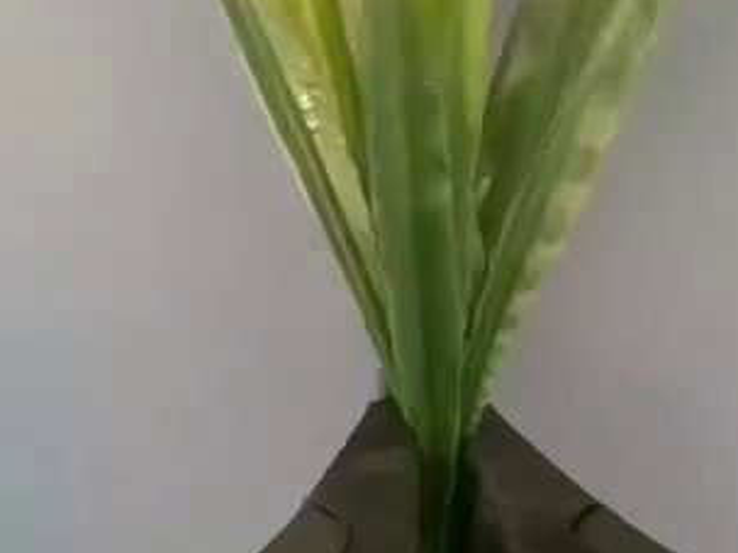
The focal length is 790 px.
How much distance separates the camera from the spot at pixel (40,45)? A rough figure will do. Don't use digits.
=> six inches
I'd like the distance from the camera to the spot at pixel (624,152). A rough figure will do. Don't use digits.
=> six inches
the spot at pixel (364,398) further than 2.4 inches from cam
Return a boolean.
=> true
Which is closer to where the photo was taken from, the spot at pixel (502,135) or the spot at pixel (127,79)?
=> the spot at pixel (502,135)
